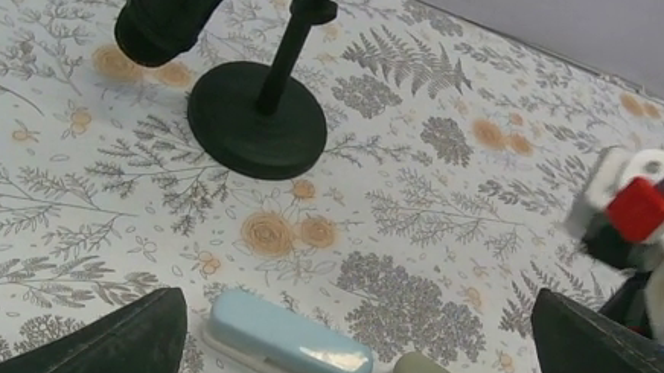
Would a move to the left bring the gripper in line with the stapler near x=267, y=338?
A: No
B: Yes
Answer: B: Yes
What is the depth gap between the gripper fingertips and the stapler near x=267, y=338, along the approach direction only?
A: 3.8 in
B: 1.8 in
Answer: A: 3.8 in
